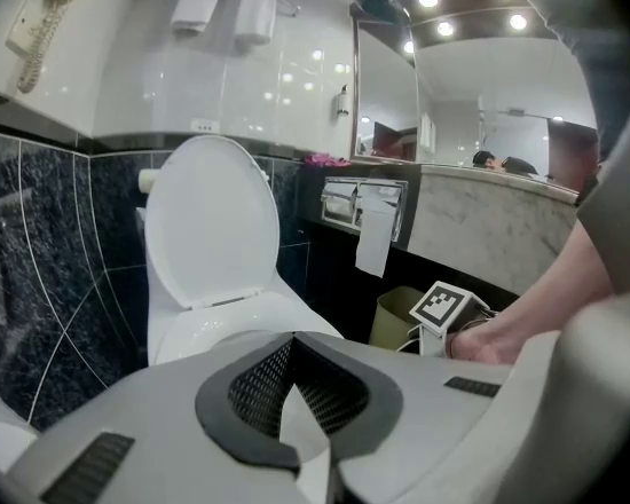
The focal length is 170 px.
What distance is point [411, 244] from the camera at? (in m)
Point [411, 244] sits about 0.438 m away.

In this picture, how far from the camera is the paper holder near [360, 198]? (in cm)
It's about 52.8 cm away.

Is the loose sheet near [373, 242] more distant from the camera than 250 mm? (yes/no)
Yes

